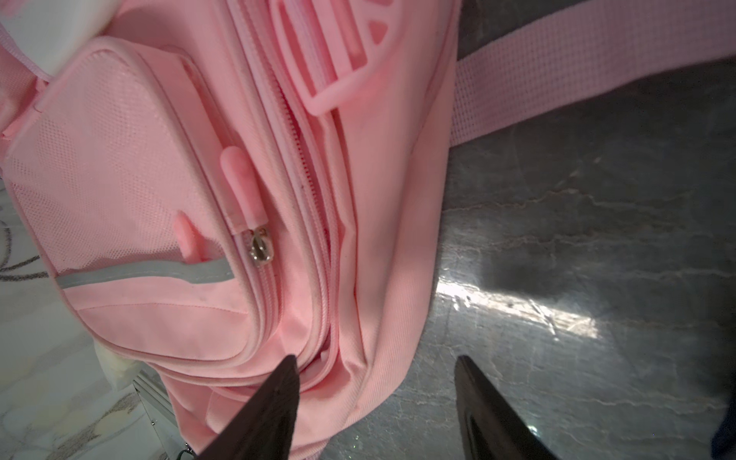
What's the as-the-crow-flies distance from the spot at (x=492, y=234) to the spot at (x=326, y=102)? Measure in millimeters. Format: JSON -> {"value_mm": 75}
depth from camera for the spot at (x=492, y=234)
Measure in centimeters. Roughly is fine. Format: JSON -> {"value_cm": 10}
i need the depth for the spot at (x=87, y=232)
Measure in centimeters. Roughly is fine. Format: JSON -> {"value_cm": 16}
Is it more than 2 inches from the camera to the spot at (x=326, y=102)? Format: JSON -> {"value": true}
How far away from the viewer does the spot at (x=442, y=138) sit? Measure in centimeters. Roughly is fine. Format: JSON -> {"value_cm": 9}
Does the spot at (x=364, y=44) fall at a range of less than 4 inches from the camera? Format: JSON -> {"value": true}
